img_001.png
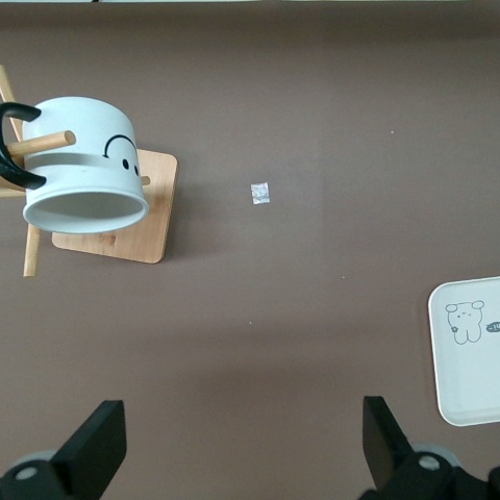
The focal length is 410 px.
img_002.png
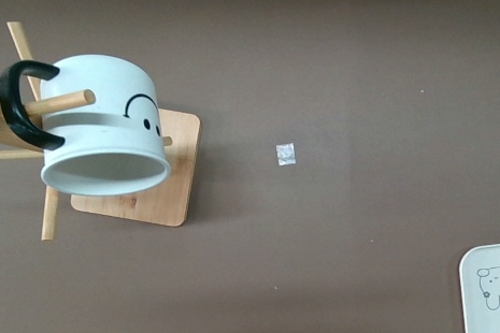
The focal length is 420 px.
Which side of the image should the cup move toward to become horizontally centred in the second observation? right
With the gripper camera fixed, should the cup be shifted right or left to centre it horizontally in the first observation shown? right
